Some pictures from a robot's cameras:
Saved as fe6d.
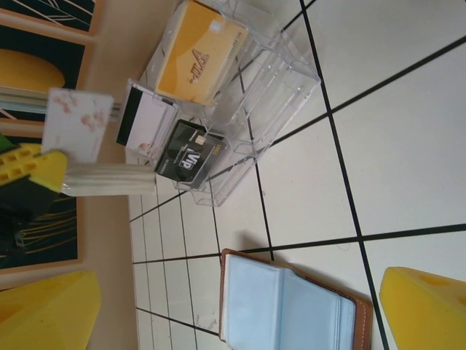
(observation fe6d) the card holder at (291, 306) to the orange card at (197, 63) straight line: 23.0 centimetres
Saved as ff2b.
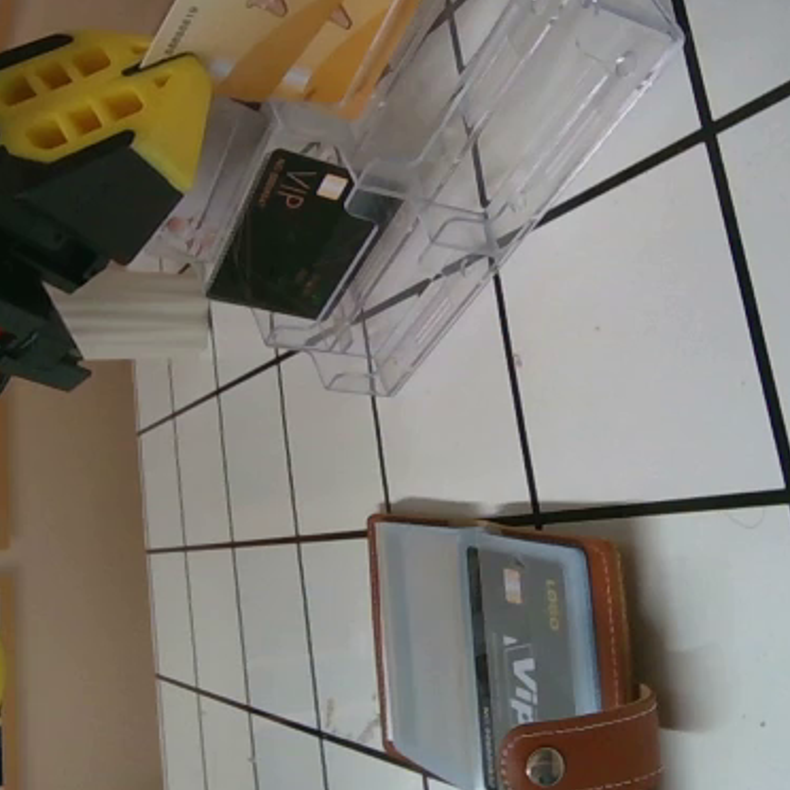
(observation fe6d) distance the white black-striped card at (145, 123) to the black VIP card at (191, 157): 6.4 centimetres
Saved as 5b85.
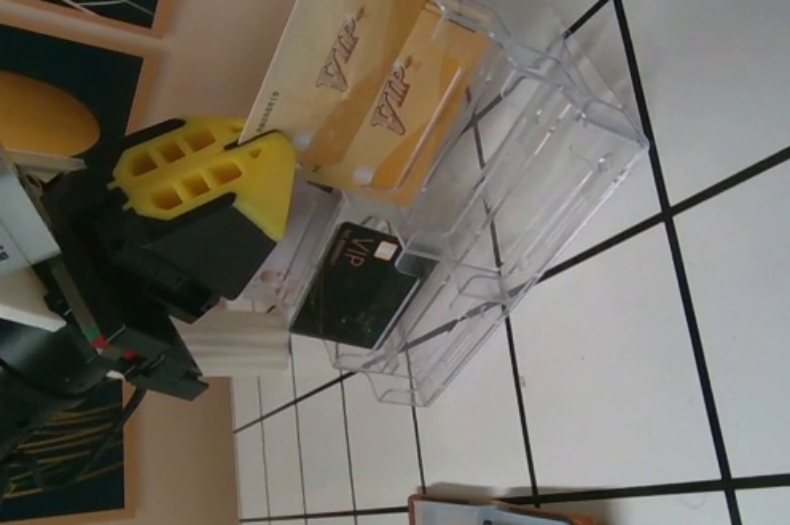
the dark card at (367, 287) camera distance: 32.8 centimetres
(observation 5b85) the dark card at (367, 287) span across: 5.1 centimetres
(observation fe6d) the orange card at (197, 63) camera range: 25.7 centimetres
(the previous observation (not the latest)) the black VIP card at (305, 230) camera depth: 32.4 centimetres
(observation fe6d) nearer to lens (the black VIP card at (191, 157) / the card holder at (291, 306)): the card holder
